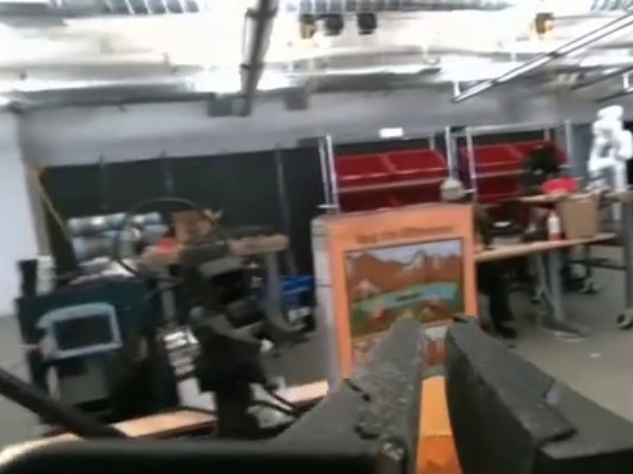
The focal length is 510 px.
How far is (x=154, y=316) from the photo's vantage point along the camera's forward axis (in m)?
2.71

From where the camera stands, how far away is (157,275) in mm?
2813

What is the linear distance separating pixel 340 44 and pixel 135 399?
138.95 inches

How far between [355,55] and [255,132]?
119.7cm

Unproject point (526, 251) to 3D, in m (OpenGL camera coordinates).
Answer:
(1.371, -0.096, -3.161)

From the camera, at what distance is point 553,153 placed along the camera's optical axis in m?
4.46

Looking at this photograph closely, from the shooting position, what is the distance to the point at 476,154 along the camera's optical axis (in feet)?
15.05

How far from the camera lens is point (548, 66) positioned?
4864mm

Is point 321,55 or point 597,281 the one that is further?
point 321,55

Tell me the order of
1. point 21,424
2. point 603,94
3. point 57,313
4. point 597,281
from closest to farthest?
point 57,313, point 21,424, point 597,281, point 603,94

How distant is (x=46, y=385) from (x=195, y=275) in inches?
94.25

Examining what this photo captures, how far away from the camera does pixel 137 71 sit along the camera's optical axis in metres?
4.67

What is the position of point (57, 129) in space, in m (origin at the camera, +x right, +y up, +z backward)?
(-2.251, 0.942, -4.772)

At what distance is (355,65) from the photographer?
4.85 m

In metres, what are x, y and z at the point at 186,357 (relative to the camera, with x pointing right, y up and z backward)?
(-0.142, -0.134, -0.582)

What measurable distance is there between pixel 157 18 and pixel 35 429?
2875 mm

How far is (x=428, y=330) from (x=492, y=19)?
15.549ft

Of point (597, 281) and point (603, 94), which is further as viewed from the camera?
point (603, 94)

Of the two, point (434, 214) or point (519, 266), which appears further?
point (519, 266)

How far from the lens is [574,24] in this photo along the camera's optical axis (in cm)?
461.7

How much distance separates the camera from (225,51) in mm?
4451

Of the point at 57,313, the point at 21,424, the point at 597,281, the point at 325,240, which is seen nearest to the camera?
the point at 325,240

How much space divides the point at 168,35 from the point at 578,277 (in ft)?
12.96
